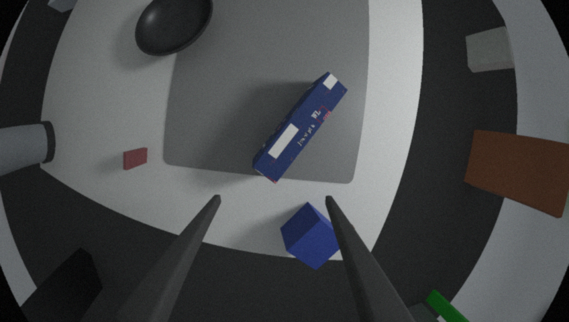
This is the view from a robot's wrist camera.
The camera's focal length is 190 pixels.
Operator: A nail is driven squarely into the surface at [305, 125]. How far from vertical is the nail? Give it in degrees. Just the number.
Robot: 0
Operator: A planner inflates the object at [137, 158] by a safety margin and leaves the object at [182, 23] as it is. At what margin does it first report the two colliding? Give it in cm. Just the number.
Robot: 12.1
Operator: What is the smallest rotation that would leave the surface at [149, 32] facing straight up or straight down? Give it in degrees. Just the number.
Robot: 44
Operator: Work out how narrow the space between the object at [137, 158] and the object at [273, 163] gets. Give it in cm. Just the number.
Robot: 15.4
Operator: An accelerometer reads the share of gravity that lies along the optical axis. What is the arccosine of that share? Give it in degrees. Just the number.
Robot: 13
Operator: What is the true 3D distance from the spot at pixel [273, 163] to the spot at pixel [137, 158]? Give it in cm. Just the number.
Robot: 17.9
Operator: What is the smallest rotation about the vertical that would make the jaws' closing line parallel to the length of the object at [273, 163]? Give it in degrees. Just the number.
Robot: 52
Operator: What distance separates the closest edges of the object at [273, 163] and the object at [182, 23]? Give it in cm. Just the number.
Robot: 14.9
